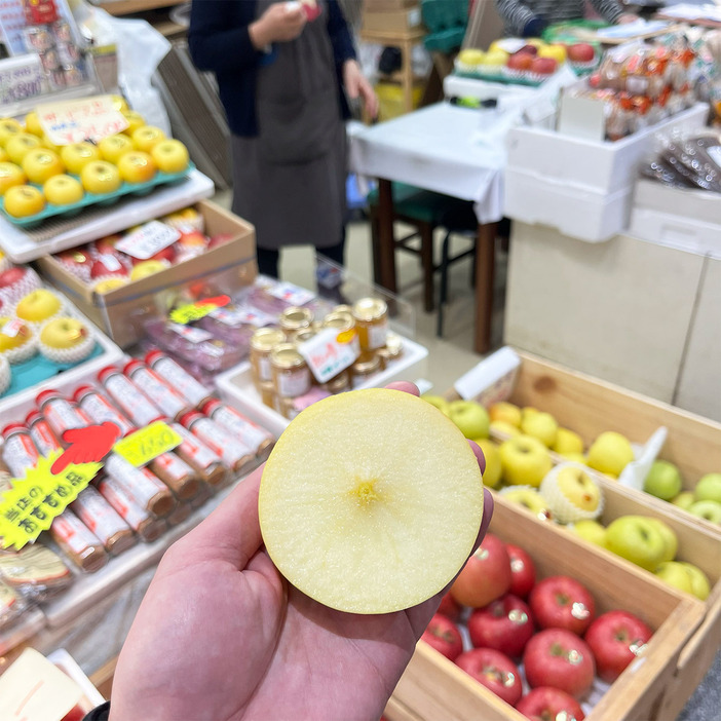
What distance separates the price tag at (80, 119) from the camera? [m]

Estimated at 1.915 m.

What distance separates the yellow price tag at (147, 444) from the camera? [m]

Estimated at 1.385 m.

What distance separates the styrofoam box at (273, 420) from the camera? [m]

Estimated at 1.515 m.

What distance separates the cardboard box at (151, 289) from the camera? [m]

Estimated at 1.690 m.

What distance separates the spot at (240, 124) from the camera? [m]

Estimated at 2.163 m.

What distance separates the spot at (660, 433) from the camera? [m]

Estimated at 1.740 m.

